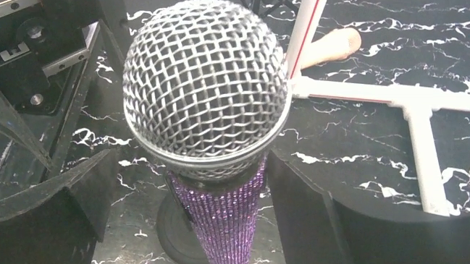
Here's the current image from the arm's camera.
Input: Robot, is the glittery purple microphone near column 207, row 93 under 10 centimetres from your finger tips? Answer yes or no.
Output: yes
